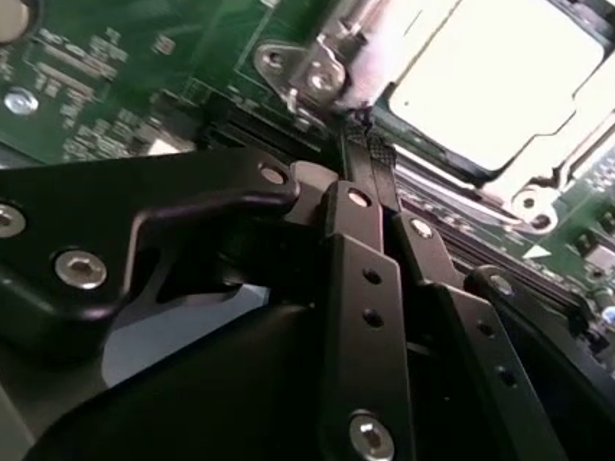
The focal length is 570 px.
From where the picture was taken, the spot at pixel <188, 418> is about 66 millimeters away.
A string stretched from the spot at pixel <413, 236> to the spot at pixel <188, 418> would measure 68 millimeters.
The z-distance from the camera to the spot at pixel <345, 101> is 144 millimeters.
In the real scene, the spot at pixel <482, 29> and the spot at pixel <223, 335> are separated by 97 millimeters, point to point.
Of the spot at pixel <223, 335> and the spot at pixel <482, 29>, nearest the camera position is the spot at pixel <223, 335>.
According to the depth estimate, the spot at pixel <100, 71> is 148 millimeters from the camera.
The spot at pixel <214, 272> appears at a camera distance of 107 millimeters.
